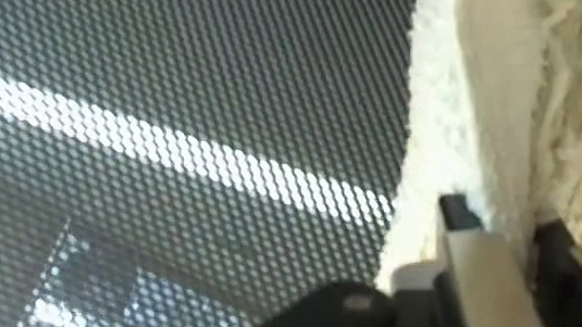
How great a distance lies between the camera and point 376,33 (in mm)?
328

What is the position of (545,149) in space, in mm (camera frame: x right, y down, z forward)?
(52, -3, 159)

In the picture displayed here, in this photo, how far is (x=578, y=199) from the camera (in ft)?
0.520

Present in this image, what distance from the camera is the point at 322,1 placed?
1.073ft

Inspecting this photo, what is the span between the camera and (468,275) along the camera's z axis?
0.122 metres

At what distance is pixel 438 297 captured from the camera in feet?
0.405

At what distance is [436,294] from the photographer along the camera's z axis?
0.125 meters

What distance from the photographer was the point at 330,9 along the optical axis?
0.327 metres

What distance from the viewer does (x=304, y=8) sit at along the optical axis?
327 millimetres

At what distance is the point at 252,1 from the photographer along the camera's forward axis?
326 millimetres
